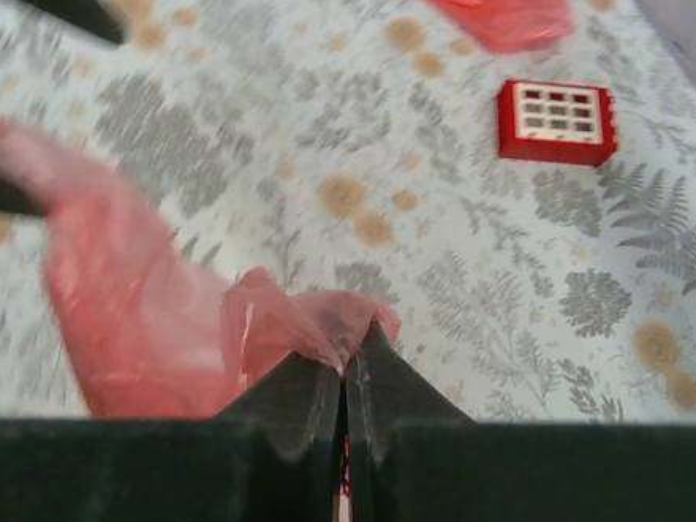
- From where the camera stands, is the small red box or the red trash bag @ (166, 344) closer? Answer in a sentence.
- In the depth comparison of the small red box and the red trash bag @ (166, 344), the closer one is the red trash bag.
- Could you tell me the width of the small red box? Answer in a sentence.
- The small red box has a width of 7.0 centimeters.
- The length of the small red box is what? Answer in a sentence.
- The maximum extent of the small red box is roughly 10.1 centimeters.
